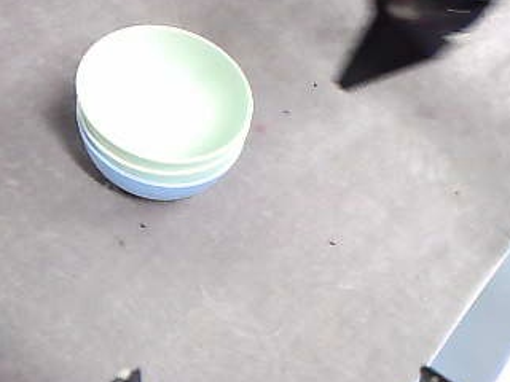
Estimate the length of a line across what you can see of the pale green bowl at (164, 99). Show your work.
Actual size: about 14.3 cm
Opposite edges: (78, 97), (251, 97)
Apparent size = 251 - 78 = 173 px
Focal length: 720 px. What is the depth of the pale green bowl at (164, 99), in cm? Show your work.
Distance from the camera = focal length * actual size / apparent size = 720 * 14.3 / 173 = 59.5 cm
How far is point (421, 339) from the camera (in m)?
0.616
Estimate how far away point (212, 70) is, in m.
0.635
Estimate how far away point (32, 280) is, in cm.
54.9
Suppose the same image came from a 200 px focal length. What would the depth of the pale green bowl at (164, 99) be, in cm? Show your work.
Distance from the camera = focal length * actual size / apparent size = 200 * 14.3 / 173 = 16.5 cm
